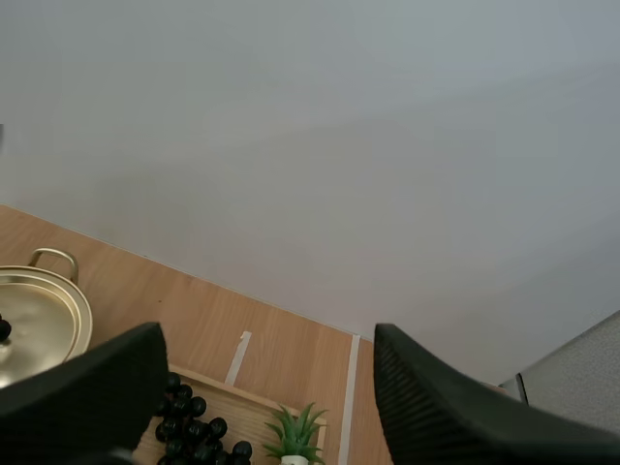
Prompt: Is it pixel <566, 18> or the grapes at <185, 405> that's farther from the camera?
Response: The grapes at <185, 405>.

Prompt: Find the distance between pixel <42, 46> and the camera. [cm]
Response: Approximately 36.9 centimeters.

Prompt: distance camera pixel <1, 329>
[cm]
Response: Approximately 35.8 centimeters.

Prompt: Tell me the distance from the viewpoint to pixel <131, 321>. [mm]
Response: Approximately 494 millimeters.

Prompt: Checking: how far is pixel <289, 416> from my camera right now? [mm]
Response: Approximately 420 millimeters.

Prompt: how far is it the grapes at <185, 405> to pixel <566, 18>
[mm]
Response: Approximately 488 millimeters.

